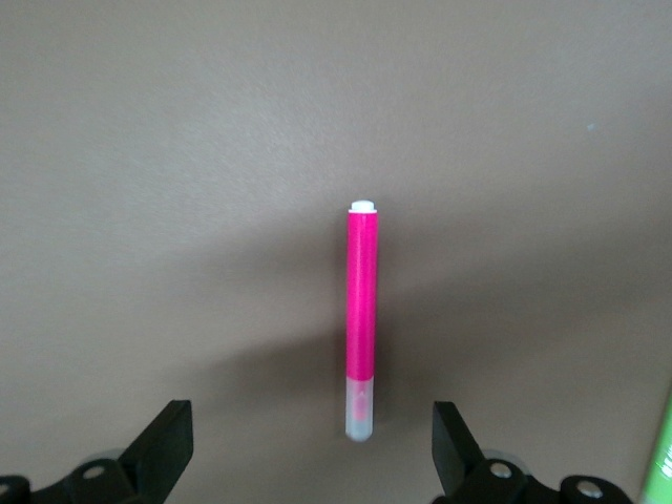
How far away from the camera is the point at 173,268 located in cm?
21.5

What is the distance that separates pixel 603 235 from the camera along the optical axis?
232 millimetres

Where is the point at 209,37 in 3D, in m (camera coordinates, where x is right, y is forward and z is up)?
(-0.064, 0.200, 0.109)

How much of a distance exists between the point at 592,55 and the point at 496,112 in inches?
2.40

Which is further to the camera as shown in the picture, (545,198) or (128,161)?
(545,198)

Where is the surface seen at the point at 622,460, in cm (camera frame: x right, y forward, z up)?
(17.8, 25.5, -12.9)

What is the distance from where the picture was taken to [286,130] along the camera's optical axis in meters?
0.210

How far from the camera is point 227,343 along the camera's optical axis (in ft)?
0.733

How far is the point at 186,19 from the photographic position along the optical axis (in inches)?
7.81

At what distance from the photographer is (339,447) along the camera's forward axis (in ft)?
0.780

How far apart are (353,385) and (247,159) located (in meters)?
0.136

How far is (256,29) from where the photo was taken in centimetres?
20.2

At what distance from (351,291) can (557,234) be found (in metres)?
0.122

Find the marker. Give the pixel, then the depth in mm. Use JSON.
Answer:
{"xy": [361, 305], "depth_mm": 215}

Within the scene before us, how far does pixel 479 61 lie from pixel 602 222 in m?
0.115

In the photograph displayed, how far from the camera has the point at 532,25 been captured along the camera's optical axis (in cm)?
21.2

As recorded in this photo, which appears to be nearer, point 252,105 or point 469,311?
point 252,105
